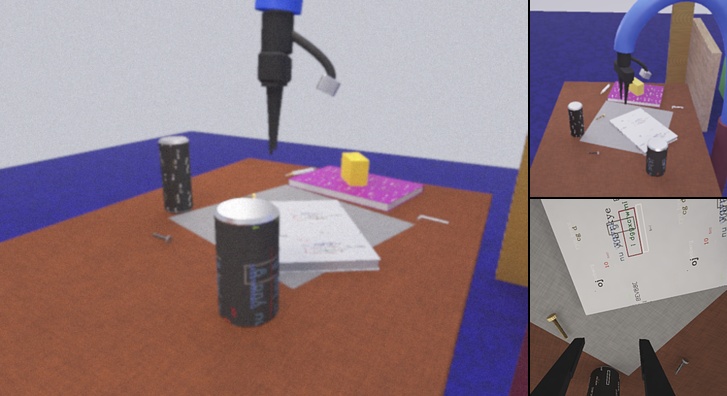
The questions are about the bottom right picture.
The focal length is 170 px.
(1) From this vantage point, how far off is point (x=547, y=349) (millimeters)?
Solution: 274 mm
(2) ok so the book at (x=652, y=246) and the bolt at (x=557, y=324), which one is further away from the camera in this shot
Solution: the bolt
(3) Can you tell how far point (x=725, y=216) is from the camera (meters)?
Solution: 0.183 m
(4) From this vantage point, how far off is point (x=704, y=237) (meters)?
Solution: 0.192 m
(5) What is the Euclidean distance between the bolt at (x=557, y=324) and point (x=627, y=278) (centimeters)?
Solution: 12.6 cm
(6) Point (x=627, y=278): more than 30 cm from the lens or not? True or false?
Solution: false
